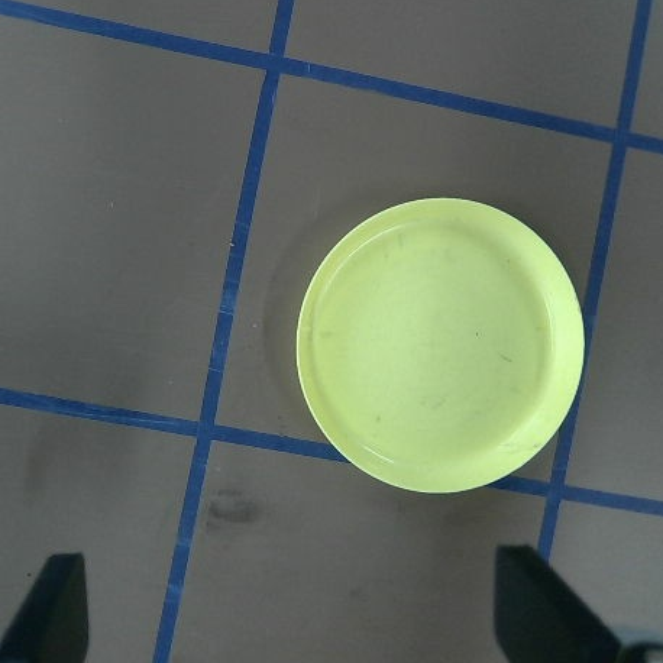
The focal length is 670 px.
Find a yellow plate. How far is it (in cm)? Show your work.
Position in the image: (439, 338)
Edge pixels: (440, 199), (440, 491)
Span in pixels = 491 - 199 = 292 px
Real span ≈ 18.4 cm
Depth = focal length * real span / span in pixels = 670 * 18.4 / 292 = 42.2 cm
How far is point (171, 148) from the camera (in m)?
0.419
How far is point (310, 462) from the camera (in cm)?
43.2
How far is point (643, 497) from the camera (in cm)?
44.8
